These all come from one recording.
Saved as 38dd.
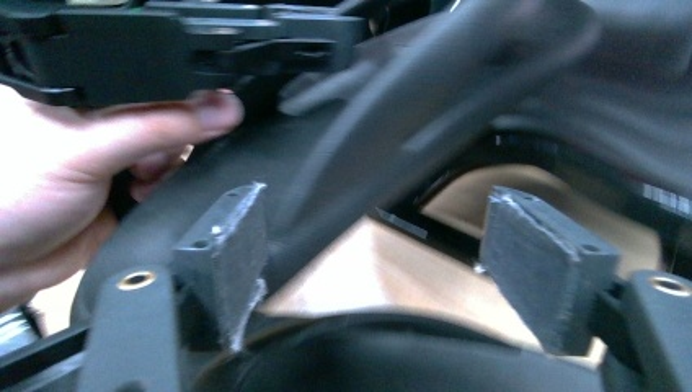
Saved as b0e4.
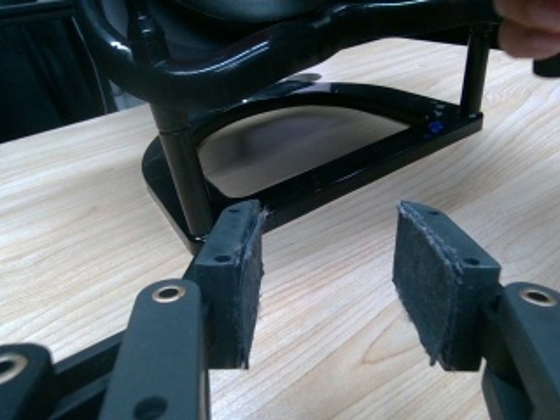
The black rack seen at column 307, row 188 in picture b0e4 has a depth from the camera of 25.8 cm.
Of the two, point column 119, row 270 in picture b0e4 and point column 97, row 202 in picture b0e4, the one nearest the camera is point column 119, row 270 in picture b0e4.
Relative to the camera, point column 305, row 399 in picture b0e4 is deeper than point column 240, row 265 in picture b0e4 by 7.2 cm.
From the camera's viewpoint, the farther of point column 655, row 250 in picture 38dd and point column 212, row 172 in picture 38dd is point column 655, row 250 in picture 38dd.
